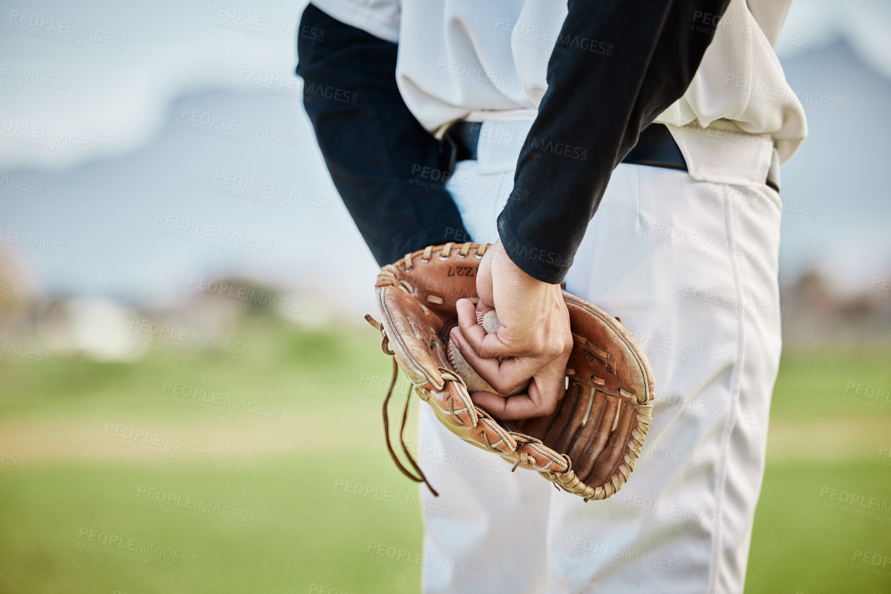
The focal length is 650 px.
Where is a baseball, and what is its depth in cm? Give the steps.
Position in the image: (466, 367)
Edges: (476, 311), (482, 391)
Size in the image = √((482 - 476)² + (391 - 311)²) = 80 px
Physical size ≈ 7.1 cm
Distance from the camera = focal length × physical size / size in the image = 650 × 7.1 / 80 = 57.7 cm
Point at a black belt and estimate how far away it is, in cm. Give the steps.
Position in the image: (642, 153)
Edges: (439, 142), (771, 169)
Size in the image = √((771 - 439)² + (169 - 142)²) = 333 px
Physical size ≈ 28.8 cm
Distance from the camera = focal length × physical size / size in the image = 650 × 28.8 / 333 = 56.2 cm
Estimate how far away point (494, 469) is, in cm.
68.6
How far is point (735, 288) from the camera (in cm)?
56.6
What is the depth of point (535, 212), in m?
0.46
